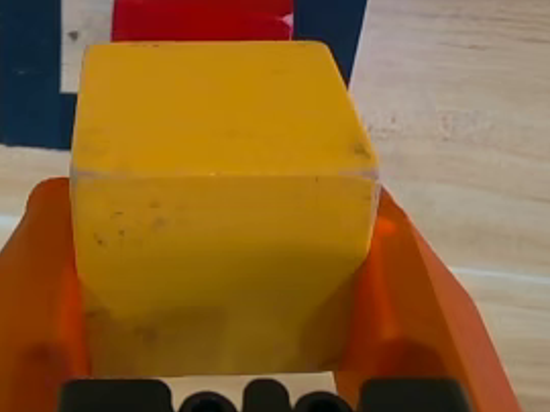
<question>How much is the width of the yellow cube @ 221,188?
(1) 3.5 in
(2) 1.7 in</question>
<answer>2</answer>
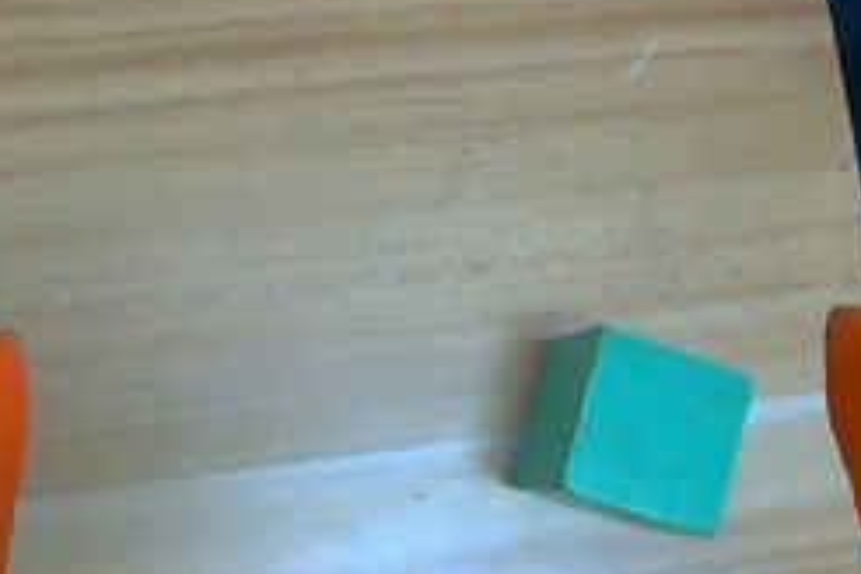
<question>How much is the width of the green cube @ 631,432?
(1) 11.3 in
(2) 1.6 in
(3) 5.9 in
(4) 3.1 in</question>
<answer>2</answer>
